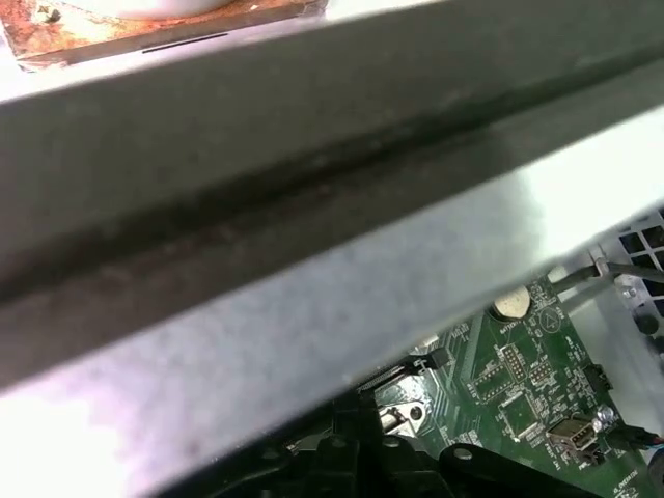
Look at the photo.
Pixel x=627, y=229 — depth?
22.5 cm
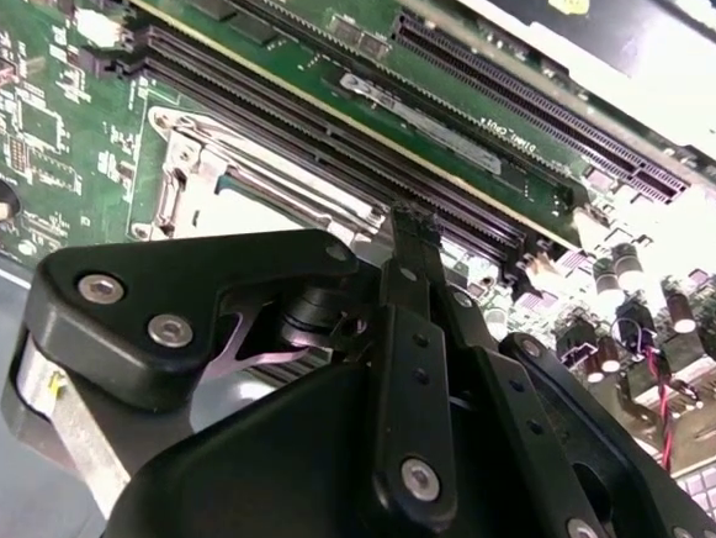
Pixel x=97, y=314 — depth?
6.9 cm
